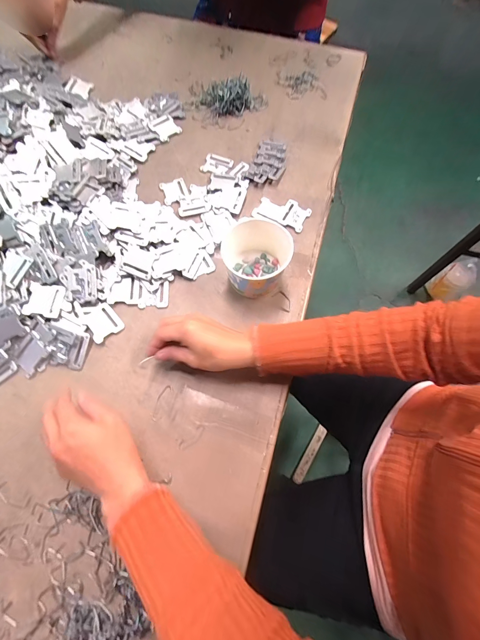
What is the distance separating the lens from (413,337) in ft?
1.014

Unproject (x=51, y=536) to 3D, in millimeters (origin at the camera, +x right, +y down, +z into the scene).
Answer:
(-214, 246, 336)

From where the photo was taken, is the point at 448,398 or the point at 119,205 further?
the point at 119,205

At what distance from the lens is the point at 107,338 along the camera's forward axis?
41.8 cm

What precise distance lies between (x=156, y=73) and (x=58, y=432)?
2.323 ft

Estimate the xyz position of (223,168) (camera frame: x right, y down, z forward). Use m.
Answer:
(-0.029, -0.273, 0.534)

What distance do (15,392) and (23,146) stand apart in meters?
0.376

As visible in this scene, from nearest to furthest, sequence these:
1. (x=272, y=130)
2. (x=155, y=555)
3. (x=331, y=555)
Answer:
(x=155, y=555), (x=331, y=555), (x=272, y=130)

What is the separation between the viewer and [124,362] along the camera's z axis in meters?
0.409

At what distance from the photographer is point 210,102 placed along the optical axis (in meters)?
0.578

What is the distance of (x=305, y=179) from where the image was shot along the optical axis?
1.729 ft

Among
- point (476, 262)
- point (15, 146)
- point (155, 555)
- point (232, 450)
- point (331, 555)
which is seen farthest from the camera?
point (476, 262)

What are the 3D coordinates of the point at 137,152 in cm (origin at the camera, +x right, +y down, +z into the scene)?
(-18.5, -30.3, 53.7)

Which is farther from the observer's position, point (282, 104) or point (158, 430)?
point (282, 104)

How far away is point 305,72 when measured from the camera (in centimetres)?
63.1

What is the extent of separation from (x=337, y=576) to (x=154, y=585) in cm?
29.2

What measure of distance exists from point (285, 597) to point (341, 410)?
0.274 meters

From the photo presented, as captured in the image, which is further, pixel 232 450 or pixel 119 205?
pixel 119 205

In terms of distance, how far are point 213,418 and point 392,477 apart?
9.00 inches

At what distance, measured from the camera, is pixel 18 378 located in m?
0.401

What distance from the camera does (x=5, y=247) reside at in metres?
0.427

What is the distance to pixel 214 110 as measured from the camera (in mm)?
576

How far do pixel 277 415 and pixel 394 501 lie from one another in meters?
0.160
